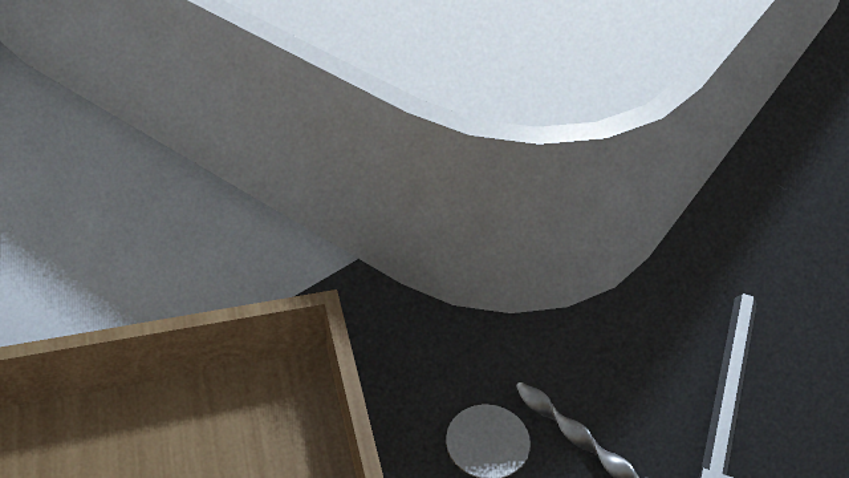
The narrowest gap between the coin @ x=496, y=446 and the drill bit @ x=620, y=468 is 0.005 meters.
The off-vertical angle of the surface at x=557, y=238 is 0 deg.
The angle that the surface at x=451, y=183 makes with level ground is 90 deg.
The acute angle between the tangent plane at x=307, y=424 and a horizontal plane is 0 deg.
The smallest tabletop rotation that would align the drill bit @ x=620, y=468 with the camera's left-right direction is 45 deg.
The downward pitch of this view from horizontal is 49 deg.
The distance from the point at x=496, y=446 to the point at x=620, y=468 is 0.036 meters.
